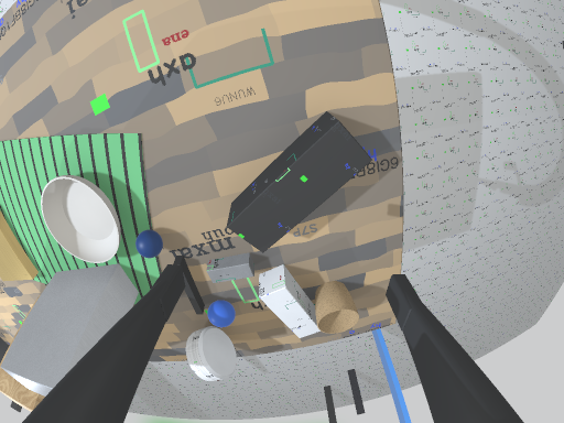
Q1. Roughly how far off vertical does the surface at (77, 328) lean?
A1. 0 deg

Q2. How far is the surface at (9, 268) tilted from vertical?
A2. 90 deg

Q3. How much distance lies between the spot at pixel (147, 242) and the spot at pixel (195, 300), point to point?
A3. 0.110 m

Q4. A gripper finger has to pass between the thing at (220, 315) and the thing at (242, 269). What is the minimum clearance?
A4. 0.043 m

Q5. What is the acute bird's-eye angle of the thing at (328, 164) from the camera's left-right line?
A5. 45 deg

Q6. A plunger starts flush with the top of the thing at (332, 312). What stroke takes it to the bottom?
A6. 0.051 m

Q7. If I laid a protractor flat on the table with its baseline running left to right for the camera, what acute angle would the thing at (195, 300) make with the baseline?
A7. 85 deg

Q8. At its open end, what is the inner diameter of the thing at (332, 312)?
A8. 0.052 m

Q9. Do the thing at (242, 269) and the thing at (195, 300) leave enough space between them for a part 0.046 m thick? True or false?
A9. False

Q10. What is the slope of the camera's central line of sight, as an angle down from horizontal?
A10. 59 deg

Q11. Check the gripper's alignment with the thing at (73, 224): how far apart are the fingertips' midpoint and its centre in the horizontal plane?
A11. 0.235 m

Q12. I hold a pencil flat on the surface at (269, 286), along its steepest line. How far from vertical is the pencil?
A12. 1 deg

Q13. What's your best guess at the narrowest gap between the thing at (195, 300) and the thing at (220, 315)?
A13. 0.009 m

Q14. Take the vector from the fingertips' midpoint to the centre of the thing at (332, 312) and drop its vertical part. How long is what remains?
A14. 0.203 m

